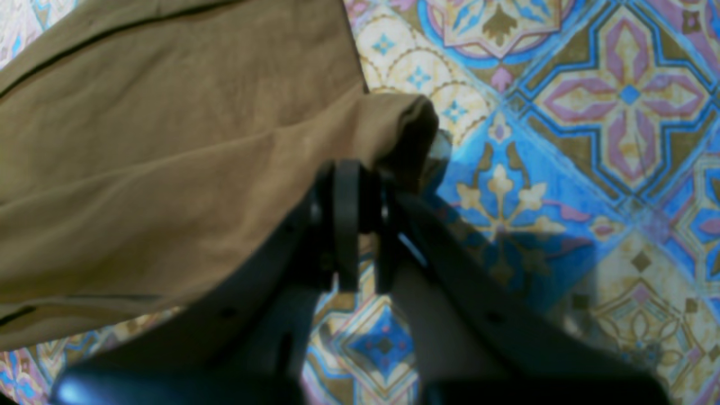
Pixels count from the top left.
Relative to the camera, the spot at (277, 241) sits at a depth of 0.08 meters.
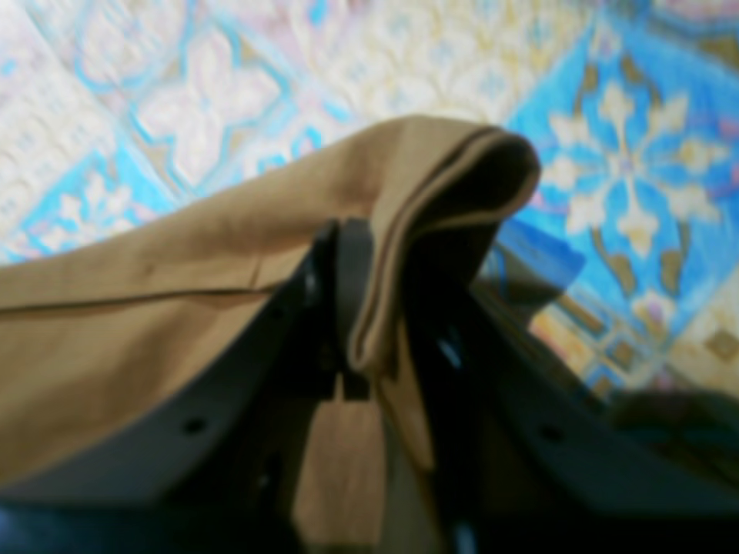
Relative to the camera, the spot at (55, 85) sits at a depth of 0.26 meters.
